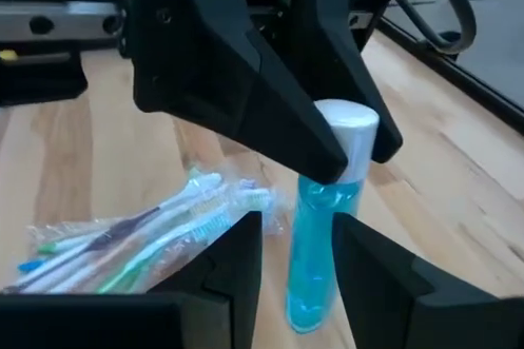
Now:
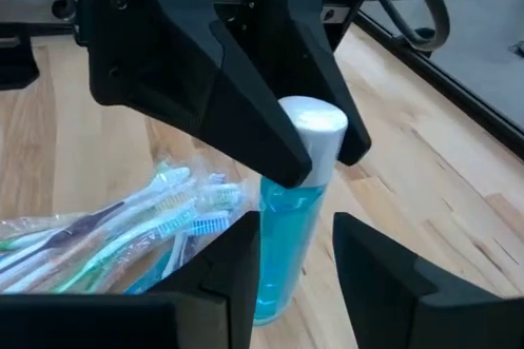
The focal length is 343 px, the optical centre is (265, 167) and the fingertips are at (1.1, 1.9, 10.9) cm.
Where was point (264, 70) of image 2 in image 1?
[298, 74]
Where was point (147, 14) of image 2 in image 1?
[188, 26]
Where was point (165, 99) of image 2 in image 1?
[204, 105]
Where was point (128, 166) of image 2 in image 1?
[160, 173]
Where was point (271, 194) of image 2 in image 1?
[310, 193]
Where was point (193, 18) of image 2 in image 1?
[231, 28]
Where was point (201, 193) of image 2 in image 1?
[233, 198]
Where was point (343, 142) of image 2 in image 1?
[375, 141]
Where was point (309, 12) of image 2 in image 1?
[337, 18]
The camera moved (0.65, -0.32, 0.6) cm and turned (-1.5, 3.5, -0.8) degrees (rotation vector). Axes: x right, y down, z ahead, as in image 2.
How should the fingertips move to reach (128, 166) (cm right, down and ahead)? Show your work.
Match in image 1: (160, 173)
Lens distortion: small
With the camera's turn undone = (160, 173) rotated by (1.5, -3.5, 0.8) degrees = (137, 162)
Parallax in x = 137 - 128 = 9 px, too small to triangulate
Depth ≈ 33.2 cm
Right of the camera = (x - centre x) · depth / focal length = (128 - 265) · 33.2 / 343 = -13.3 cm
Down from the camera = (y - centre y) · depth / focal length = (166 - 167) · 33.2 / 343 = -0.1 cm
From the fingertips = (right, down, depth) - fingertips = (-13.3, -0.1, 33.2) - (1.1, 1.9, 10.9) = (-14.4, -2.0, 22.3) cm
Between the fingers? no
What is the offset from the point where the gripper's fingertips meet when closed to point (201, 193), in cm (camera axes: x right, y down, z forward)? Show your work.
Match in image 1: (233, 198)
Lens distortion: small
With the camera's turn undone = (233, 198) rotated by (1.5, -3.5, 0.8) degrees = (211, 189)
Parallax in x = 211 - 201 = 10 px
Pixels from centre = 211 - 265 = -54 px
Depth = (focal length · move right - pixels from centre · move ahead) / parallax = (343 · 0.65 - (-54) · 0.6) / 10 = (222.95 - (-32.4)) / 10 = 255.35 / 10 = 25.5 cm
Right of the camera = (x - centre x) · depth / focal length = (201 - 265) · 25.5 / 343 = -4.8 cm
Down from the camera = (y - centre y) · depth / focal length = (193 - 167) · 25.5 / 343 = 1.9 cm
From the fingertips = (right, down, depth) - fingertips = (-4.8, 1.9, 25.5) - (1.1, 1.9, 10.9) = (-5.9, 0.0, 14.6) cm
Between the fingers? no
